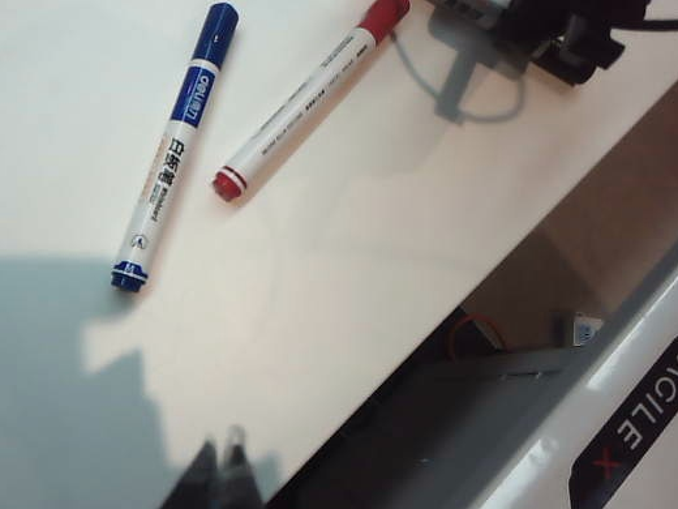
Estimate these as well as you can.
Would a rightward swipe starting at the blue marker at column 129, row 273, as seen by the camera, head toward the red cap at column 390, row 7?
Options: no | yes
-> yes
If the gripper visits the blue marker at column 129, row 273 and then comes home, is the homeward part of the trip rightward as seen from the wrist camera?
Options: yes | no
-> yes
